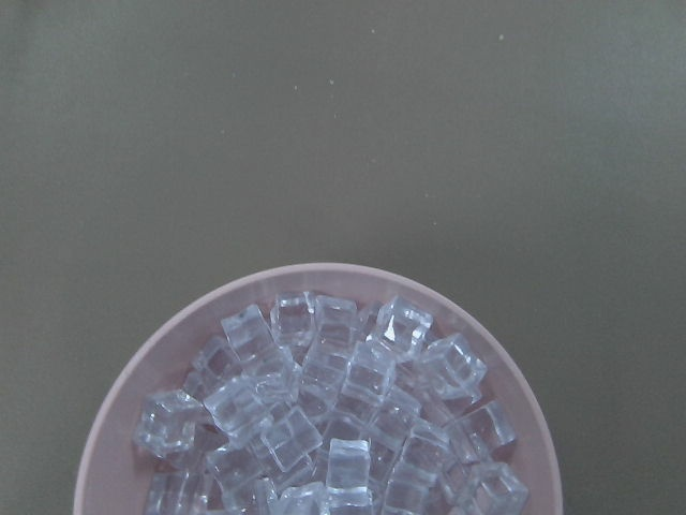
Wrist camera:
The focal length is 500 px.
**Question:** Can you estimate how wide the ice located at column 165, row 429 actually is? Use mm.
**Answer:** 29 mm.

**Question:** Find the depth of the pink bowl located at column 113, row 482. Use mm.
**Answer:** 217 mm.

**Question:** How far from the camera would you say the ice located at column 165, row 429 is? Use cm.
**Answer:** 23.2 cm.

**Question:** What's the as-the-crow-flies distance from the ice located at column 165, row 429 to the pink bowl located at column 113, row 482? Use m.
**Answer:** 0.029 m.

